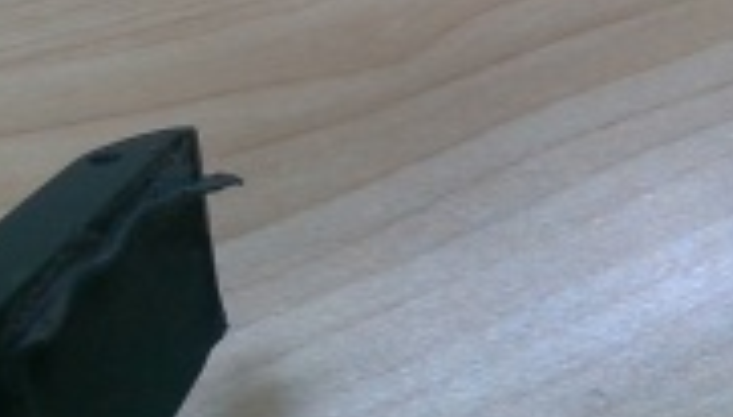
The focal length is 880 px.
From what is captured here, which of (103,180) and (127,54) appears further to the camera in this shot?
(127,54)

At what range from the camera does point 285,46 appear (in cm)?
15.0

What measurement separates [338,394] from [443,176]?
38mm

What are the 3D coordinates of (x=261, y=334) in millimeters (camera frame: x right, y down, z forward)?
(-14, 17, 125)

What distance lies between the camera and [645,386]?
11.9 cm

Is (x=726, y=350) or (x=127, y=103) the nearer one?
(x=726, y=350)

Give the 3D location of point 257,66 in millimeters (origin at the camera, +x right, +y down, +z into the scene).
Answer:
(-17, -23, 148)

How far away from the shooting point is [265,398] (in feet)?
0.395

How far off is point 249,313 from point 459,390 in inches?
1.23

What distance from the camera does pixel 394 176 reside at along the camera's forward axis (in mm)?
137

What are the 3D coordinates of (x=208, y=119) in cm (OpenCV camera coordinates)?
(-2.4, -1.4, 14.3)

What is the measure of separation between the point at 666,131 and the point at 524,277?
0.037 metres

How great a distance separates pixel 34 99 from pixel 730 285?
4.38 inches

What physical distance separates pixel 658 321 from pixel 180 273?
0.226ft

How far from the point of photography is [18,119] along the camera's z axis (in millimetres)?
144

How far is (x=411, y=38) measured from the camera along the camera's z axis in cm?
15.1

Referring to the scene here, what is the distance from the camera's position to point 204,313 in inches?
3.96

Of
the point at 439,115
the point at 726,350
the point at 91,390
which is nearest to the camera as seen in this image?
the point at 91,390

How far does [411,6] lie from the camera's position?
15.4 cm

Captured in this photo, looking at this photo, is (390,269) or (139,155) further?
(390,269)

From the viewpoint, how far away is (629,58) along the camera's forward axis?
0.486 ft

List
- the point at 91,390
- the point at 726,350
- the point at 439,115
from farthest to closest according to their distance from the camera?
the point at 439,115 → the point at 726,350 → the point at 91,390

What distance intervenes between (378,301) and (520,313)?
0.020 meters
